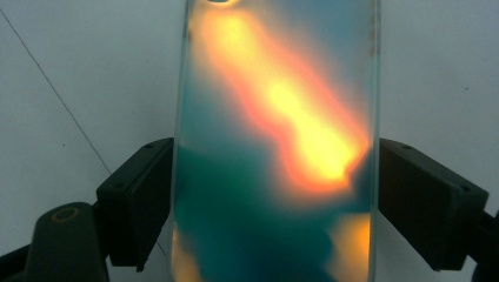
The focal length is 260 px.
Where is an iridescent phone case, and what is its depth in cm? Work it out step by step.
Pixel: (275, 159)
Opposite edges: (177, 140), (376, 140)
Size in pixels = 376 - 177 = 199 px
Physical size ≈ 6.7 cm
Depth = focal length × physical size / size in pixels = 260 × 6.7 / 199 = 8.8 cm
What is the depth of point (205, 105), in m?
0.088
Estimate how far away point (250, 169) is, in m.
0.086
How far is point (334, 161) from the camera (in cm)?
8.6
